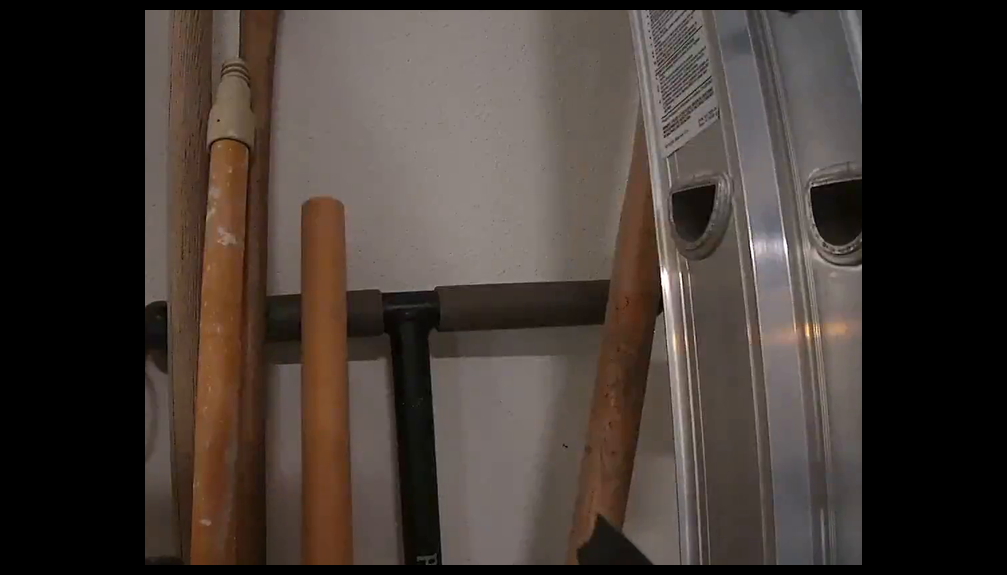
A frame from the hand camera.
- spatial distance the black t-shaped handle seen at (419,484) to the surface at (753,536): 27.3 cm
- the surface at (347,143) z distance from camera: 51.5 cm
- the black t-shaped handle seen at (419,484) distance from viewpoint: 48.8 cm
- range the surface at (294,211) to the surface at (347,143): 6.9 cm
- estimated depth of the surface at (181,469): 37.5 cm
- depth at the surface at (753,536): 28.1 cm
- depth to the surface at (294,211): 49.3 cm
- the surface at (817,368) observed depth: 28.2 cm
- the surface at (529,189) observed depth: 56.3 cm
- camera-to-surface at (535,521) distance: 53.7 cm
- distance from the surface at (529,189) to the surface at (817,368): 32.3 cm
